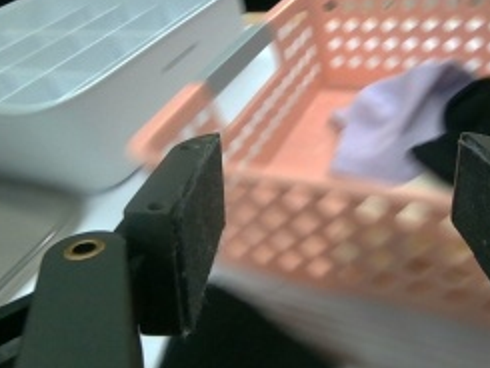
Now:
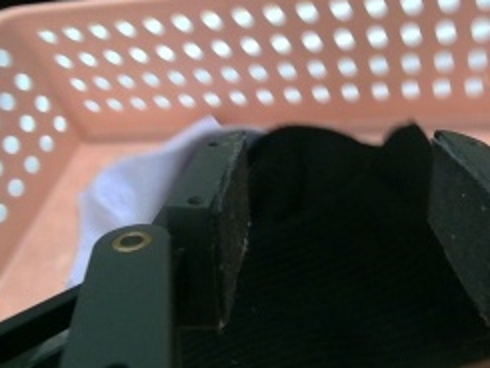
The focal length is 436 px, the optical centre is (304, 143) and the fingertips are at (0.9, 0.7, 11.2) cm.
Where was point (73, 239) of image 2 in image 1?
[324, 138]
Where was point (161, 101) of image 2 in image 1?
[390, 62]
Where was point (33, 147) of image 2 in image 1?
[299, 82]
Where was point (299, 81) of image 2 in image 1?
out of view
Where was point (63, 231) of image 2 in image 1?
[315, 134]
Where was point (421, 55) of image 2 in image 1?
out of view
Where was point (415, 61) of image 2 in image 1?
out of view
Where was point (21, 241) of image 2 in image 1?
[282, 142]
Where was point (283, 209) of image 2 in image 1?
out of view
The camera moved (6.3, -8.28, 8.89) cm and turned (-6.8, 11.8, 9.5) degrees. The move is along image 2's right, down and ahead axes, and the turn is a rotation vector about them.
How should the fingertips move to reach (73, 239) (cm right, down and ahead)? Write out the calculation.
In image 1: (324, 138)
Lens distortion: small
Corrected for the turn = (324, 138) rotated by (6.8, -11.8, -9.5) degrees = (228, 90)
Disparity in x = 228 - 73 = 155 px
Pixels from centre = 228 - 304 = -76 px
Depth = (focal length * move right - pixels from centre * move ahead) / disparity = (436 * 6.3 - (-76) * 8.89) / 155 = (2746.8 - (-675.64)) / 155 = 3422.44 / 155 = 22.1 cm
Right of the camera = (x - centre x) * depth / focal length = (73 - 304) * 22.1 / 436 = -11.7 cm
Down from the camera = (y - centre y) * depth / focal length = (239 - 143) * 22.1 / 436 = 4.9 cm
From the fingertips = (right, down, depth) - fingertips = (-11.7, 4.9, 22.1) - (0.9, 0.7, 11.2) = (-12.6, 4.2, 10.9) cm
If I closed now, would that point be between the fingertips? no
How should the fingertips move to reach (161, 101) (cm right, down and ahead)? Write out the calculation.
In image 1: (390, 62)
Lens distortion: small
Corrected for the turn = (390, 62) rotated by (6.8, -11.8, -9.5) degrees = (282, 3)
Disparity in x = 282 - 161 = 121 px
Pixels from centre = 282 - 304 = -22 px
Depth = (focal length * move right - pixels from centre * move ahead) / disparity = (436 * 6.3 - (-22) * 8.89) / 121 = (2746.8 - (-195.58)) / 121 = 2942.38 / 121 = 24.3 cm
Right of the camera = (x - centre x) * depth / focal length = (161 - 304) * 24.3 / 436 = -8.0 cm
Down from the camera = (y - centre y) * depth / focal length = (101 - 143) * 24.3 / 436 = -2.3 cm
From the fingertips = (right, down, depth) - fingertips = (-8.0, -2.3, 24.3) - (0.9, 0.7, 11.2) = (-8.9, -3.0, 13.1) cm
If I closed now, would that point be between the fingertips? no
